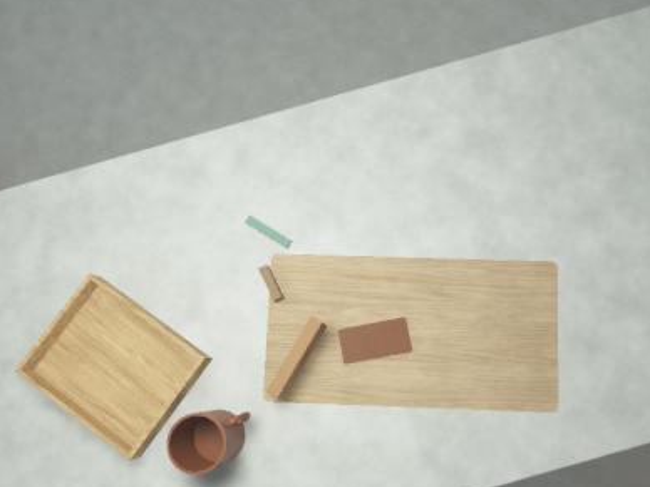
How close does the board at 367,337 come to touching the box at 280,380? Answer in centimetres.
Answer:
2.1 cm.
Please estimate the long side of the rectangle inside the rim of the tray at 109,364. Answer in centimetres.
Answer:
24.0 cm.
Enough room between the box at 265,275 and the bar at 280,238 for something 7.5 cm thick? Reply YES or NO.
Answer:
NO.
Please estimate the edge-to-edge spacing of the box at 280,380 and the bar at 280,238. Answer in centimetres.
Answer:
14.0 cm.
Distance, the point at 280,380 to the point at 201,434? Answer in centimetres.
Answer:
18.7 cm.
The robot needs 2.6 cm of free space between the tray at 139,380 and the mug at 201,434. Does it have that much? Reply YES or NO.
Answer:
YES.
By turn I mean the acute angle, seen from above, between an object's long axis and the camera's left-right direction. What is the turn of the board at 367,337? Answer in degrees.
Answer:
10°.
